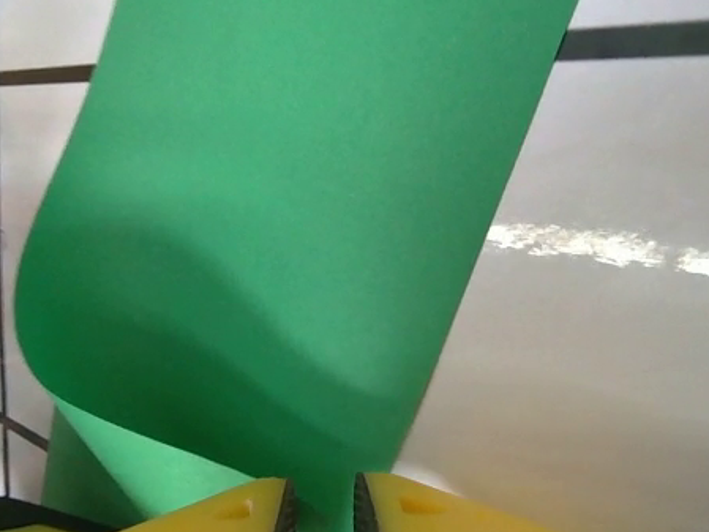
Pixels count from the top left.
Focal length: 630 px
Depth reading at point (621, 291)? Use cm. 8.3 centimetres
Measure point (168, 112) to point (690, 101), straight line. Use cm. 9.2 centimetres
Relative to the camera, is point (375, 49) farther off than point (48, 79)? no
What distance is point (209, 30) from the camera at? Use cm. 11.7 centimetres
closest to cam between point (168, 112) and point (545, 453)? point (545, 453)
